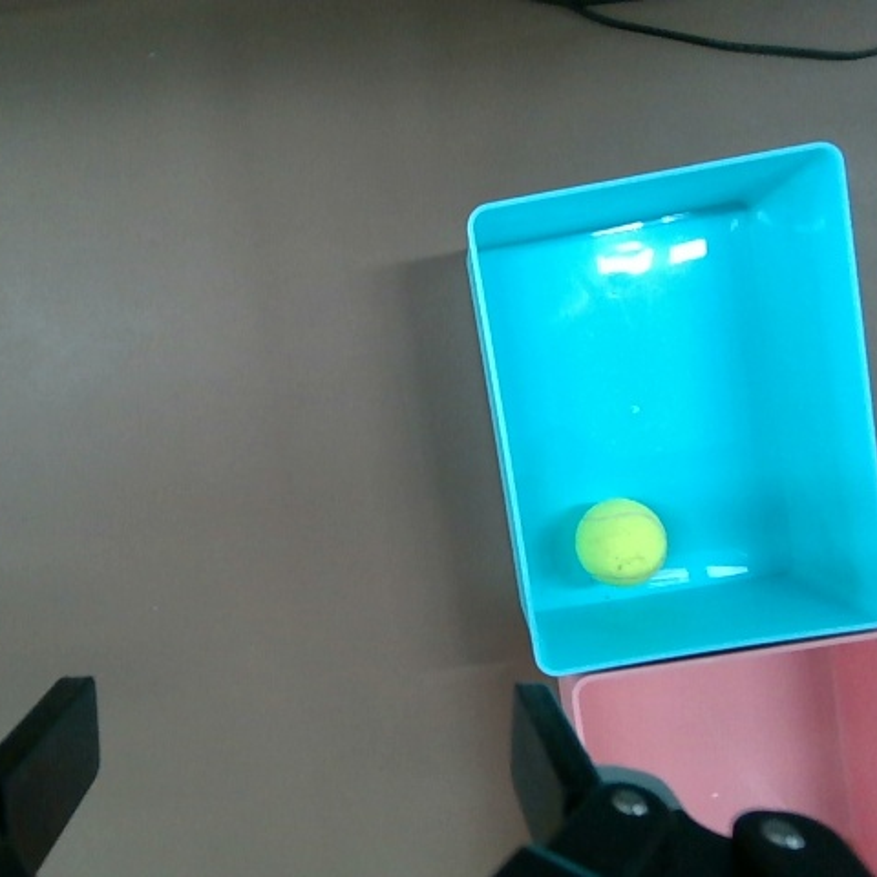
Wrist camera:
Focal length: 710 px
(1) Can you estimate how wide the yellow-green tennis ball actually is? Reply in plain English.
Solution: The yellow-green tennis ball: about 0.063 metres.
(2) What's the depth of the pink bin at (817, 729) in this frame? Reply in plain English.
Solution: Around 0.564 metres.
